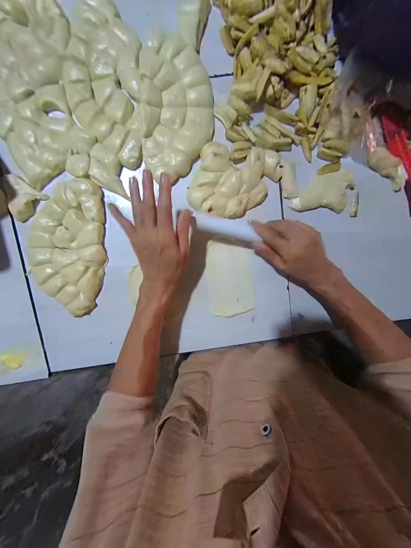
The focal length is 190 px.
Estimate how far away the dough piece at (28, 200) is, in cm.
33.8
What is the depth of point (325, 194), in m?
0.349
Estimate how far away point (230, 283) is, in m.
0.378
